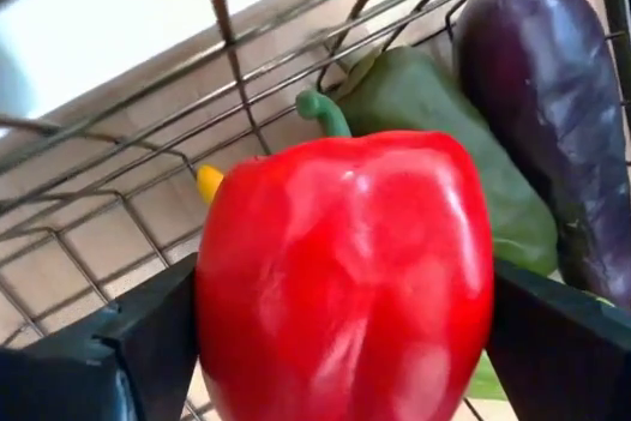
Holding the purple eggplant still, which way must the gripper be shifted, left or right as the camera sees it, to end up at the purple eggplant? right
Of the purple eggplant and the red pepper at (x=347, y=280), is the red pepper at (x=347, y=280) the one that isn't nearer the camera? no
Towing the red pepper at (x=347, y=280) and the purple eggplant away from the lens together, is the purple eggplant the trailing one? no
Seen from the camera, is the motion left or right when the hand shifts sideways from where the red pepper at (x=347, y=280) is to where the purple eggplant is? right
